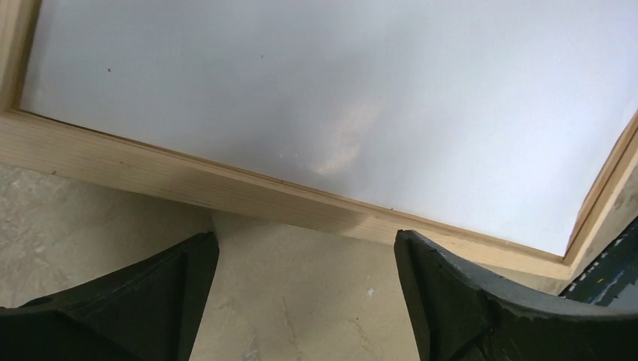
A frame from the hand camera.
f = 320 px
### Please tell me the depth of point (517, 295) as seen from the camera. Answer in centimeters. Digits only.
7

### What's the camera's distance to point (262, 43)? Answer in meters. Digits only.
0.13

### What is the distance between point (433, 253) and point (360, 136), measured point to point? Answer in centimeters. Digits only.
8

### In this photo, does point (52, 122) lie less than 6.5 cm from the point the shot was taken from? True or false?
False

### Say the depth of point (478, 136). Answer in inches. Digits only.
8

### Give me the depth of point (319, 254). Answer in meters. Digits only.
0.18

